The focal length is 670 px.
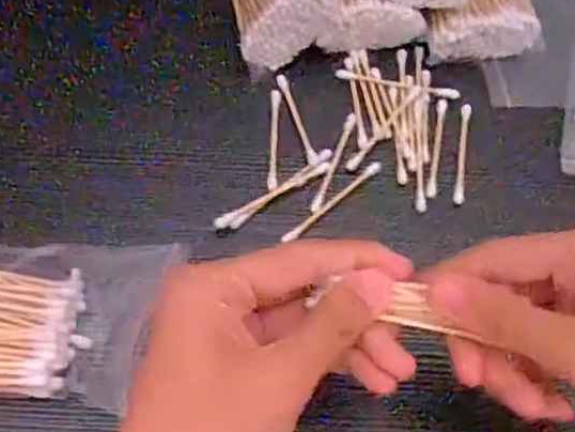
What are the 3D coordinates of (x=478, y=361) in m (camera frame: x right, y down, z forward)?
(0.068, 0.052, 0.236)

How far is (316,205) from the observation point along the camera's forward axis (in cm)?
33.1

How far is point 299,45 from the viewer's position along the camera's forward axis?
1.246ft

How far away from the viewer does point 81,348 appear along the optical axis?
0.284 meters

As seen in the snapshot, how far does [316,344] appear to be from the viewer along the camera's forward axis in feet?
0.740

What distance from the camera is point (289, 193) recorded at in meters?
0.334

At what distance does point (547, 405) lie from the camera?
0.228m

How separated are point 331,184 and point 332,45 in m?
0.094

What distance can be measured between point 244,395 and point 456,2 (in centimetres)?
26.6

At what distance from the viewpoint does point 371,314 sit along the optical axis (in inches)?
9.33

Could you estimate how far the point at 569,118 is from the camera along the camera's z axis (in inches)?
14.18

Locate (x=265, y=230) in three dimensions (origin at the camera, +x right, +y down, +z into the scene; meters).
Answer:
(-0.011, 0.007, 0.322)

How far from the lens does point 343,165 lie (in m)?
0.346

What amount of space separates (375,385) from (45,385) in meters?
0.132

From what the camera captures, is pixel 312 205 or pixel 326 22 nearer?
pixel 312 205

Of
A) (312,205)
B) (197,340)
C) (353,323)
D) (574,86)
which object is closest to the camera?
(197,340)

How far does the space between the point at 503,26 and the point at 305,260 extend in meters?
0.222

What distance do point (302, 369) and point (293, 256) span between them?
0.039m

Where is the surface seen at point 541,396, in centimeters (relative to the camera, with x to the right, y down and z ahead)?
(8.7, 6.2, 22.9)

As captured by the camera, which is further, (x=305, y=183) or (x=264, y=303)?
(x=305, y=183)

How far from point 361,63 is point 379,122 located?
0.047 meters

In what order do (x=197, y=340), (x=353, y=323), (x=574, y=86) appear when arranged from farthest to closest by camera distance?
1. (x=574, y=86)
2. (x=353, y=323)
3. (x=197, y=340)

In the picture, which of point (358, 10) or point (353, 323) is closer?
point (353, 323)
